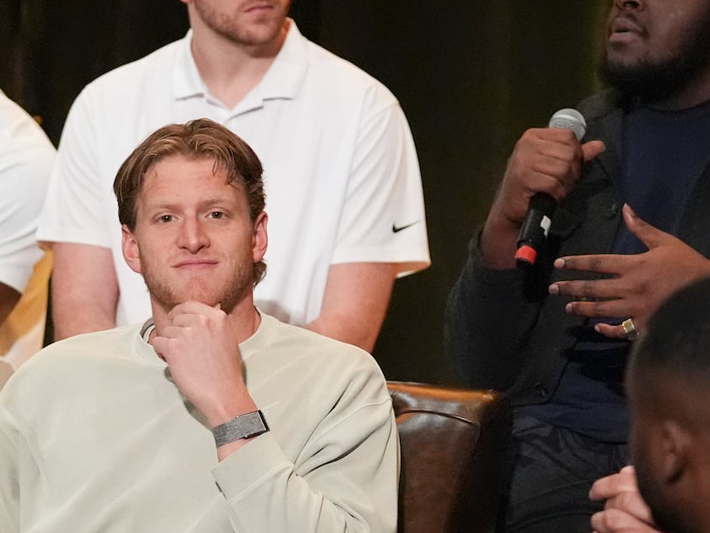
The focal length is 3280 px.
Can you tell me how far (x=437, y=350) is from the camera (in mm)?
8217

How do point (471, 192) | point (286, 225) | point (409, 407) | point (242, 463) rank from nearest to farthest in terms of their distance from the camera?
1. point (242, 463)
2. point (409, 407)
3. point (286, 225)
4. point (471, 192)

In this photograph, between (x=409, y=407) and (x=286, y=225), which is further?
(x=286, y=225)

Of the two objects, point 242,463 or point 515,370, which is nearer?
point 242,463

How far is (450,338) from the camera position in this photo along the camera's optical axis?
6.51 meters

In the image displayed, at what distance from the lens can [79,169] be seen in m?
6.89

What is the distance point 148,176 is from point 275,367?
41cm

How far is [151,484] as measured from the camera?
16.0 ft

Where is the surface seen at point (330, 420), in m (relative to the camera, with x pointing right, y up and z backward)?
(-0.04, -0.23, -4.92)

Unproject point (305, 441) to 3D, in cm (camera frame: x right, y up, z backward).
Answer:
(-7, -26, -489)

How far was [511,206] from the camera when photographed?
5957mm

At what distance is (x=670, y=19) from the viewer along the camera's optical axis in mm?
6330

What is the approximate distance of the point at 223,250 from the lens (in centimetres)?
510

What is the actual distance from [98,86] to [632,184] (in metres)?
1.32

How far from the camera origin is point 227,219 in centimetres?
514

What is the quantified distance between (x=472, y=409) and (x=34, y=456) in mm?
717

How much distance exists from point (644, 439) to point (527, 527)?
2.54 metres

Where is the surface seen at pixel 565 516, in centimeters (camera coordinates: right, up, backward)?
(37, -44, -585)

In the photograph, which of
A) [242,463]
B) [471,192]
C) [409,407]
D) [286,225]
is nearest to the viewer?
[242,463]

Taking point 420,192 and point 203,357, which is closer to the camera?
point 203,357

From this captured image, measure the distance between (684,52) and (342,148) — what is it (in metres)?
0.77

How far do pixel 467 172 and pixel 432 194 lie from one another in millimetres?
130

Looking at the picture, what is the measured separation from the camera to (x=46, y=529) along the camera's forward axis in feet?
16.1
